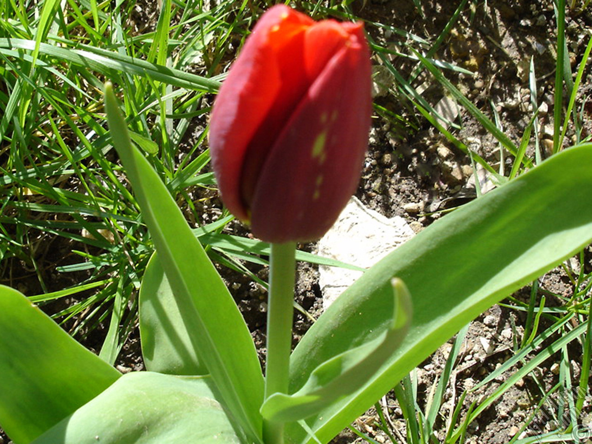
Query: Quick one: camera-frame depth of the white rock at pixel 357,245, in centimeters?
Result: I'd estimate 49.7 cm.
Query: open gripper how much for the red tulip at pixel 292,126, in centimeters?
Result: About 4.0 cm, judging by the image.
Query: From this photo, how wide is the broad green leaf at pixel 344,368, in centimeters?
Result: Something like 1.1 cm.
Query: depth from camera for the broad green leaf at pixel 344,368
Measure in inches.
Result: The camera is 10.6 in from the broad green leaf at pixel 344,368.
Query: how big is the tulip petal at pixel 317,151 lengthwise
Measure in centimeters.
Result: It's 5.9 cm long.
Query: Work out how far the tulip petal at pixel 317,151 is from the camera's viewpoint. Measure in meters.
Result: Approximately 0.241 m.
